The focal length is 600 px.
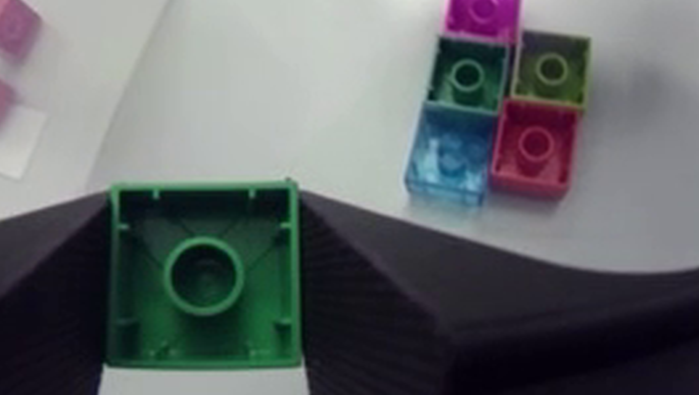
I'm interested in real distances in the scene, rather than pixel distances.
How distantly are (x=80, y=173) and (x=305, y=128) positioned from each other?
0.12 meters

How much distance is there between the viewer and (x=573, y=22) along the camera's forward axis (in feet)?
0.84

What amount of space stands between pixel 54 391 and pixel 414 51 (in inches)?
8.96

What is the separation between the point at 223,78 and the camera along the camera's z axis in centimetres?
27.9

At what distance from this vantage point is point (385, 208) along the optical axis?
0.823ft

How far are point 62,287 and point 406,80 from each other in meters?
0.21

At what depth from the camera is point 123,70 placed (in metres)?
0.29

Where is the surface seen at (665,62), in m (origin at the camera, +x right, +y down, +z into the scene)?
(0.147, -0.050, 0.243)

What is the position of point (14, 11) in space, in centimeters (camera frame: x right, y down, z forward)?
(-12.4, -6.6, 19.0)

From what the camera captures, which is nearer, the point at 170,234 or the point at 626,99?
the point at 170,234

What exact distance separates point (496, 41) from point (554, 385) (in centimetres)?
20.2

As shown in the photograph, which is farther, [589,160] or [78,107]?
[78,107]

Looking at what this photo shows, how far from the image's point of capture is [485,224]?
24.1 centimetres

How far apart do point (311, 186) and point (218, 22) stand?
10.1 cm

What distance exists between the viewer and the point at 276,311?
0.336 feet

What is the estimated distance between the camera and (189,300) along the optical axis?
9.6 centimetres

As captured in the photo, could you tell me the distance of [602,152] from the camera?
240mm

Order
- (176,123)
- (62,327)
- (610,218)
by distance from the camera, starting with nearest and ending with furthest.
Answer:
(62,327) < (610,218) < (176,123)

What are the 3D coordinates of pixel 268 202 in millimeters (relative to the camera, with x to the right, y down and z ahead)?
(-14, 1, 104)

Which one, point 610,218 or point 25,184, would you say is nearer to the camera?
point 610,218

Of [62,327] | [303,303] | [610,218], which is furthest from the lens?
[610,218]

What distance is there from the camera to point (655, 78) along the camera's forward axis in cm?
24.2

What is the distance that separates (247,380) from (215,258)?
15.6 centimetres
